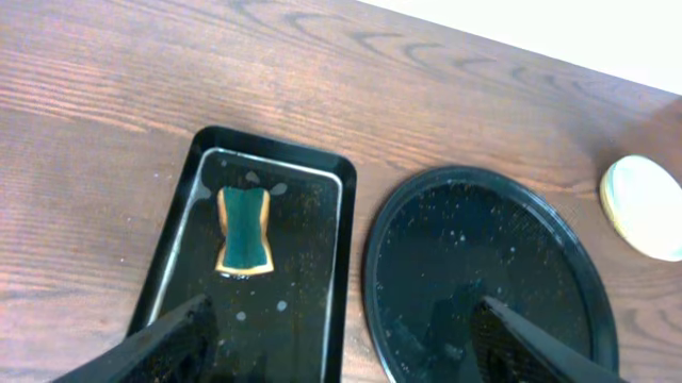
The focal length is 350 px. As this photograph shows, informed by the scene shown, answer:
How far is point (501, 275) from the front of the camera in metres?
0.454

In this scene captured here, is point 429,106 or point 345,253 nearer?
point 345,253

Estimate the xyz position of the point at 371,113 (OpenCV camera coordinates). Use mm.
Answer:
(41, -116, 510)

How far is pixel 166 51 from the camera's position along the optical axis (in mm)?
448

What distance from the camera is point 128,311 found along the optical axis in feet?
1.044

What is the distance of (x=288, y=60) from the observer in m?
0.504

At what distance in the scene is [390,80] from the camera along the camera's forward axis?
1.805ft

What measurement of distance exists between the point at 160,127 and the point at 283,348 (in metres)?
0.285

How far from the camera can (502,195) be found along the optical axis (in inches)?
20.19

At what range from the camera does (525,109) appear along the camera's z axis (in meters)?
0.628

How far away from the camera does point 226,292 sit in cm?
34.8

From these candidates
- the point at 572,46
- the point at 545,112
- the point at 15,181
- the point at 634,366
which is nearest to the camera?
the point at 15,181

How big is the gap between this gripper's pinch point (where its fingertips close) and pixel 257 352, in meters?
0.280

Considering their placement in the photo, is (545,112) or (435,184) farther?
(545,112)

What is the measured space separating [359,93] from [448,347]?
0.362 metres

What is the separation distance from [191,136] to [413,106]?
1.073 ft

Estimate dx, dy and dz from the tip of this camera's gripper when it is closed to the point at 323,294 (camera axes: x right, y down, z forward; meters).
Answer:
(-0.021, 0.077, 0.281)

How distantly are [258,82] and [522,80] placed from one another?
1.652 ft

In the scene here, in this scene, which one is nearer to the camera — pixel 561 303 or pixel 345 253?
pixel 345 253

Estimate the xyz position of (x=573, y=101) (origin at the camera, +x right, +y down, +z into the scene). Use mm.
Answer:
(461, -182, 686)

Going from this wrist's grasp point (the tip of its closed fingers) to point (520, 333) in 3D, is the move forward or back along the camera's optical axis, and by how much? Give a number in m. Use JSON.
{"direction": "back", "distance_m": 0.022}

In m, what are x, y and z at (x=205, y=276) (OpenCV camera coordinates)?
(-0.140, 0.085, 0.349)

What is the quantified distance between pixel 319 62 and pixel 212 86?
163mm

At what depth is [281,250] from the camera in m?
0.383

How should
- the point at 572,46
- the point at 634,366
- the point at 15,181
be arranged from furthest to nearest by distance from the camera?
the point at 572,46 → the point at 634,366 → the point at 15,181

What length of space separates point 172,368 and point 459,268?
16.18 inches

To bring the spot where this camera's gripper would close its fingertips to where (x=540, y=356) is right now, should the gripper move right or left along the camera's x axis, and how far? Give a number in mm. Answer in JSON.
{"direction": "right", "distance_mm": 39}
